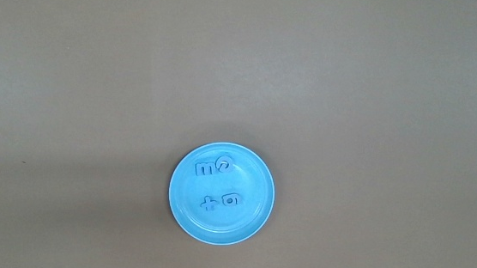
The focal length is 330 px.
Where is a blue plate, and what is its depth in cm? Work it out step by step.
Pixel: (220, 187)
Edges: (169, 193), (274, 193)
Size in pixels = 274 - 169 = 105 px
Real size ≈ 19.6 cm
Depth = focal length × real size / size in pixels = 330 × 19.6 / 105 = 61.6 cm
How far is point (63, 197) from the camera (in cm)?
64.1
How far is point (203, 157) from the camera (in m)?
0.625
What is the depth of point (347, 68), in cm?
60.9
